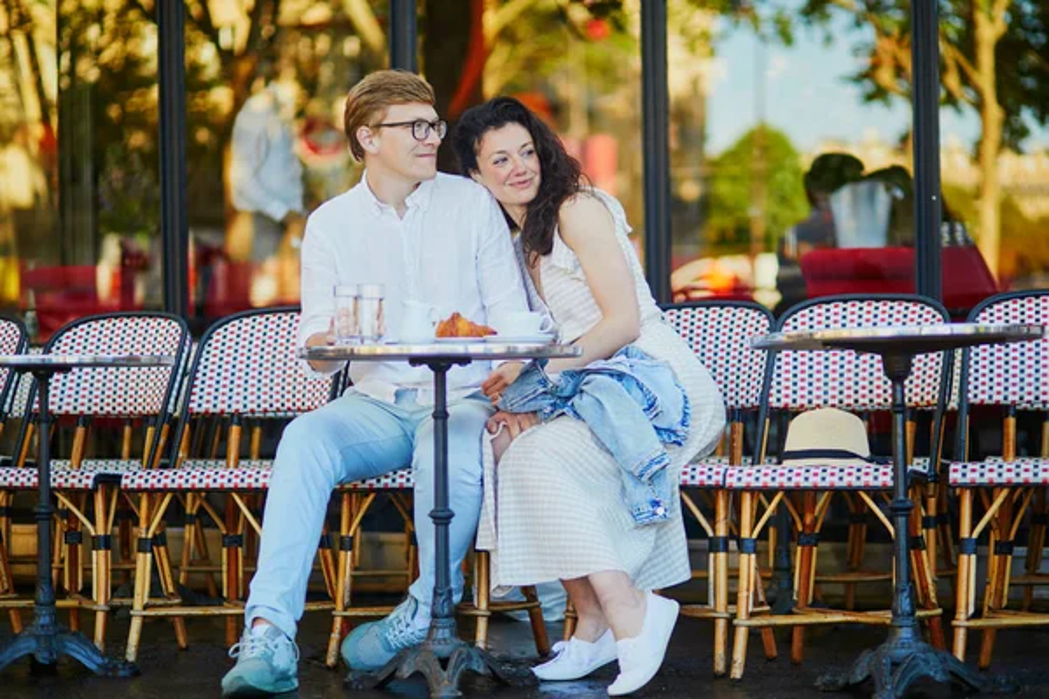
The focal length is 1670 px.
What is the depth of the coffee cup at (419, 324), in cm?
402.0
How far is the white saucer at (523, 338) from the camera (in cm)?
396.7
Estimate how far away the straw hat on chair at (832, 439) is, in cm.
460.5
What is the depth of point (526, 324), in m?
4.023
